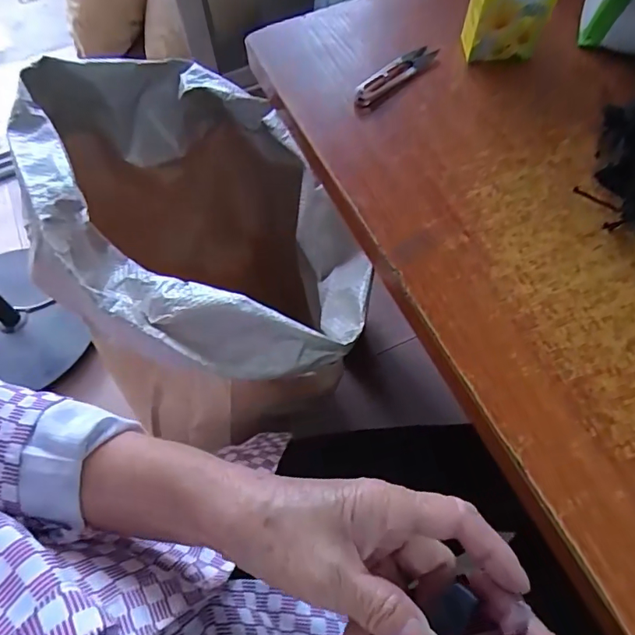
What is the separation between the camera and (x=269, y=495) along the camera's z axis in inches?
9.04

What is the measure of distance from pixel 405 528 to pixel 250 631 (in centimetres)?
12.4

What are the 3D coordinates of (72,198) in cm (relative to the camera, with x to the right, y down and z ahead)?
(-21.1, -10.2, 41.3)

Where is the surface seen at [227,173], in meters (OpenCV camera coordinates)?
(-0.110, -0.176, 0.590)

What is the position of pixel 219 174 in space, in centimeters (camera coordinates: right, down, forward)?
(-12.1, -17.7, 59.5)

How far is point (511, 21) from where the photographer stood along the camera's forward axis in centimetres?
43.0

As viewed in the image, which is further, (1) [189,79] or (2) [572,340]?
(1) [189,79]

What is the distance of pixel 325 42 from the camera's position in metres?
0.477

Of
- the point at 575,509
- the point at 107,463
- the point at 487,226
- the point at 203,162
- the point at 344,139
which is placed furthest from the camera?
the point at 203,162

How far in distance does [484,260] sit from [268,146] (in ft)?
0.911

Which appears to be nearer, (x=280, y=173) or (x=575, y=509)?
(x=575, y=509)

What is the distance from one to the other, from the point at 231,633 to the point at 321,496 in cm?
11.0

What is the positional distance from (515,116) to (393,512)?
0.372 meters

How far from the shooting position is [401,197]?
387 millimetres

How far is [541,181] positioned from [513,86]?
112 millimetres

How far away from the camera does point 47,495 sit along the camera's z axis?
24.7 centimetres

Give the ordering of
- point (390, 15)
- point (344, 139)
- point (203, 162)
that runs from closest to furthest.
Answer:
point (344, 139)
point (390, 15)
point (203, 162)

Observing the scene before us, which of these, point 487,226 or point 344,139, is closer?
point 487,226

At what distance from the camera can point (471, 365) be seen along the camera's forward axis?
33.4 centimetres

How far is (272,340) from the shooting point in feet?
1.285

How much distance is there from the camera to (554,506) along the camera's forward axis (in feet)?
0.956

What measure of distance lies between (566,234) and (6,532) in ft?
1.338

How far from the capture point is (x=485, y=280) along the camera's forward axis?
0.362m
